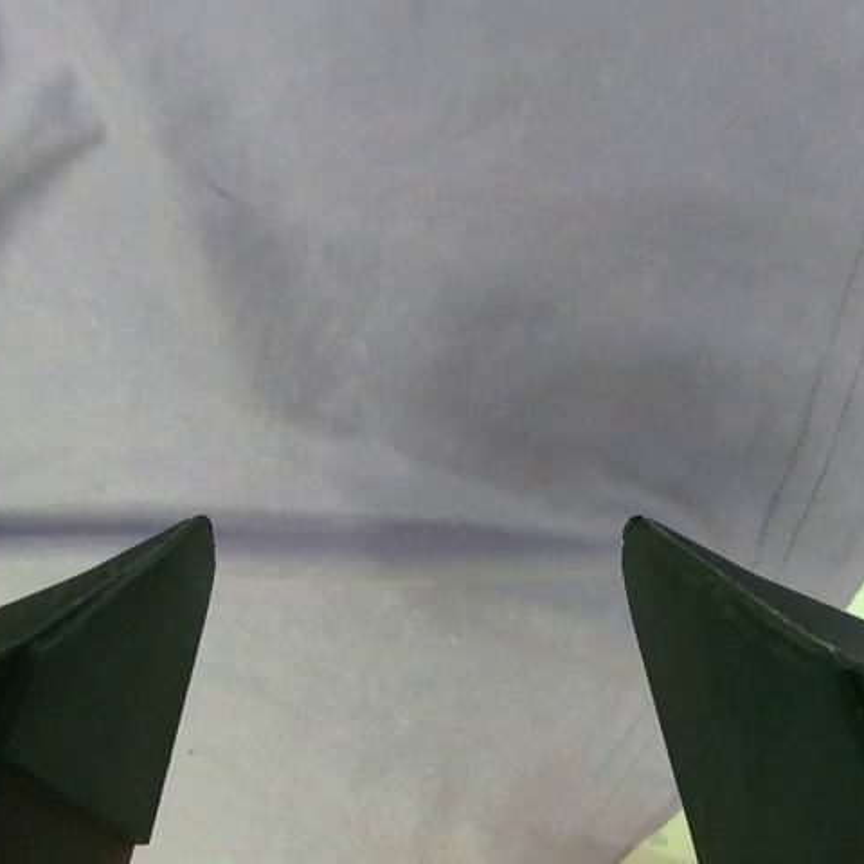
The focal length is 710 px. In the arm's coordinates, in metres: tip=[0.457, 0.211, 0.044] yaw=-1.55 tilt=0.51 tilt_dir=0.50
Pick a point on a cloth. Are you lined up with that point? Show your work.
Cloth: pixel (411, 288)
Going straight down, the gripper lands at: (449, 463)
Offset right in the picture ≈ -0.009 m
Offset up in the picture ≈ 0.043 m
Picture right, in the arm's axes = (cos(yaw), sin(yaw)) = (cos(-1.55), sin(-1.55)) = (0.021, -1.000)
Picture up, in the arm's axes = (-sin(yaw), cos(yaw)) = (1.000, 0.021)
Move = offset right × picture right + offset up × picture up = -0.009 × (0.021, -1.000) + 0.043 × (1.000, 0.021) = (0.043, 0.010) m
Target = tip + move = (0.457, 0.211) + (0.043, 0.010) = (0.500, 0.221) m
Distance to move = √(0.043² + 0.010²) = 0.044 m
Lined up (within 0.02 m)? 0.044 ≥ 0.02, so no
